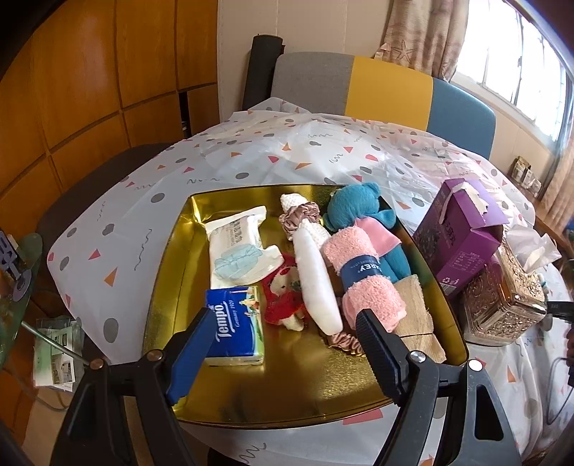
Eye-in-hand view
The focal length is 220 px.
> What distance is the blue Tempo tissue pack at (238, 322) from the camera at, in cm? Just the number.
18.4
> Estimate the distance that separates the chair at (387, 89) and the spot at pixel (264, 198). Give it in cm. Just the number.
87.3
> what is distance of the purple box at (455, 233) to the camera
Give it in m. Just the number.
0.185
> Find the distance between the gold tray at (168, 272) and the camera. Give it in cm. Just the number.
21.0
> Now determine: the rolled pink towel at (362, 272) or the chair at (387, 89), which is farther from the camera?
chair
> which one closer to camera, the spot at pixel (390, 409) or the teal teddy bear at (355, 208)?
spot at pixel (390, 409)
